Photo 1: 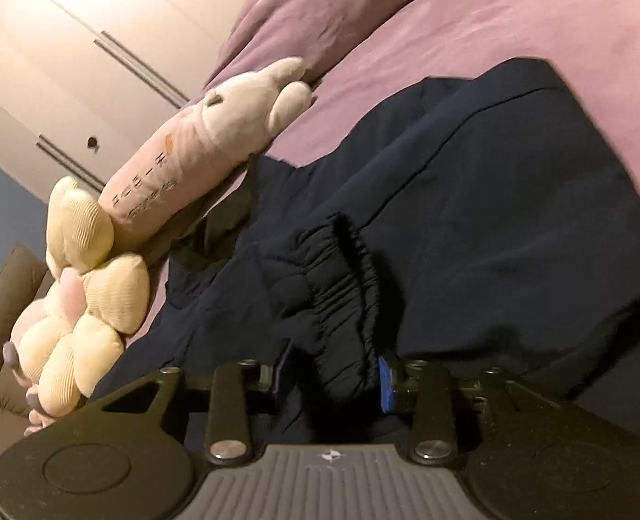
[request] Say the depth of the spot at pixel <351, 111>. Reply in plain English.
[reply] Close to 14.8 inches.
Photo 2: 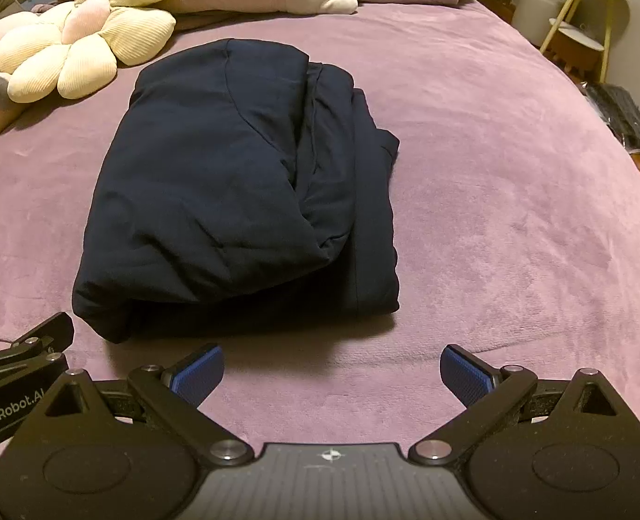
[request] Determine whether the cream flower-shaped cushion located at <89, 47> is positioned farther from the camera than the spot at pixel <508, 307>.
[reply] yes
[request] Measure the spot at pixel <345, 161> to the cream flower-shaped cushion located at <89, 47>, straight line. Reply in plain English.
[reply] My estimate is 27.4 inches.
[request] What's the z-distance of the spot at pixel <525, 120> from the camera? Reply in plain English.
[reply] That's 16.6 inches.
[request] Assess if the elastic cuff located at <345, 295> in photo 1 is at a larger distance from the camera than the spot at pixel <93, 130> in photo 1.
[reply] no
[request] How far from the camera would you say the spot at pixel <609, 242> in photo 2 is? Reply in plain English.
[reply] About 11.7 inches from the camera.
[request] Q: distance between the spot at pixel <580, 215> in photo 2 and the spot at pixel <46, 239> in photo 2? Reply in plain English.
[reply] 25.9 inches or so.
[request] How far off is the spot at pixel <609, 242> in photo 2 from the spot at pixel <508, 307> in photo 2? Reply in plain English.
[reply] About 6.9 inches.
